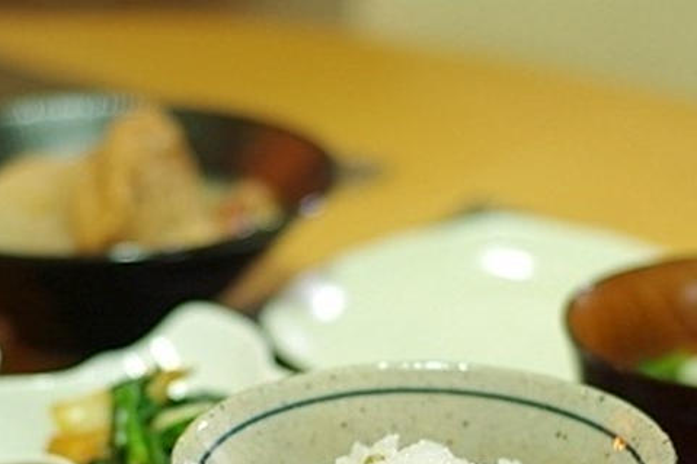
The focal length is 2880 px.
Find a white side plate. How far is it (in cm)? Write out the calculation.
Position in the image: (450, 294)
Edges: (264, 326), (654, 253)
Apparent size = √((654 − 264)² + (326 − 253)²) = 397 px
Actual size ≈ 14.2 cm
Distance from the camera = focal length × actual size / apparent size = 2880 × 14.2 / 397 = 103.0 cm
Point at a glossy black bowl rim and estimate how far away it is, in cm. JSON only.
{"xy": [101, 261], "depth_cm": 97.4}
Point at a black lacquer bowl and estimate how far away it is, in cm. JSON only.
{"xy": [76, 277], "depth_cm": 98.0}
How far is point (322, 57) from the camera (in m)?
1.420
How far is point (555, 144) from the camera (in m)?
1.244
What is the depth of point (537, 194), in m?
1.172
